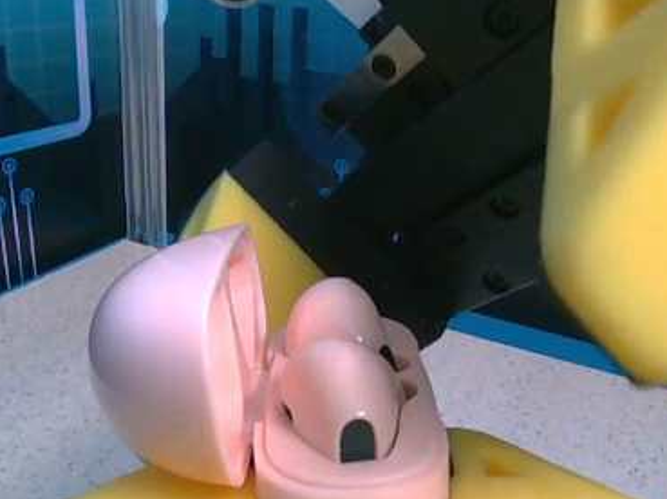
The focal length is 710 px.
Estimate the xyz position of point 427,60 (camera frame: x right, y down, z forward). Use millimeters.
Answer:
(20, -40, 146)

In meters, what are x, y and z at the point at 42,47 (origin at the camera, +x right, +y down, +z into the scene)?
(-0.310, -0.215, 0.743)

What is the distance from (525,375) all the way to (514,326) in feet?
0.36

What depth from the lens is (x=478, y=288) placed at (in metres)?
0.16

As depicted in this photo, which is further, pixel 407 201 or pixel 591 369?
pixel 591 369

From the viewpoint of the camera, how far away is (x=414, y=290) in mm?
166

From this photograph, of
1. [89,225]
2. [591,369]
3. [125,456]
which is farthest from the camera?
[89,225]

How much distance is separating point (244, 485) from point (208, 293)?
0.80 inches

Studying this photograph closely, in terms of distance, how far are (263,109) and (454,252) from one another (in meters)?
0.69

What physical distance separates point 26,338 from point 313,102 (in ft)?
1.26

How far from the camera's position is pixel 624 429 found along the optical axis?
1.912ft

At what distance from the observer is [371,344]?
0.284 feet

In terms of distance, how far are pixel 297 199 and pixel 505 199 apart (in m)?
0.04

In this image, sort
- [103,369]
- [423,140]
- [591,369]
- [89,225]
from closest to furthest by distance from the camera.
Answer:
1. [103,369]
2. [423,140]
3. [591,369]
4. [89,225]

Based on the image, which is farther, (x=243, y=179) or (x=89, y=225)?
(x=89, y=225)

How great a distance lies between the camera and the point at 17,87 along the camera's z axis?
2.389 ft

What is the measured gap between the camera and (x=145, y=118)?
870mm

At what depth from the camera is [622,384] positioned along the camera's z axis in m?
0.65

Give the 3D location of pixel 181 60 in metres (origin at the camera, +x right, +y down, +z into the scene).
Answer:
(-0.184, -0.229, 0.845)

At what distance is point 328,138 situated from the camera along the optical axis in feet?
2.60

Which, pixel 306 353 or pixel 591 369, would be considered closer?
pixel 306 353

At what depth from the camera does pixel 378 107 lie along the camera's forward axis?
0.16m

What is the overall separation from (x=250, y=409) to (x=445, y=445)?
2.0 centimetres
